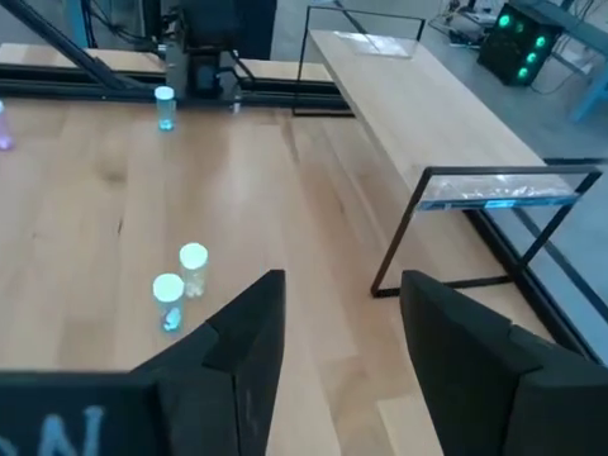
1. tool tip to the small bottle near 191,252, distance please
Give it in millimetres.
313 mm.
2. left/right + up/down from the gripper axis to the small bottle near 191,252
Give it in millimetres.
Left: 117 mm and down: 112 mm.
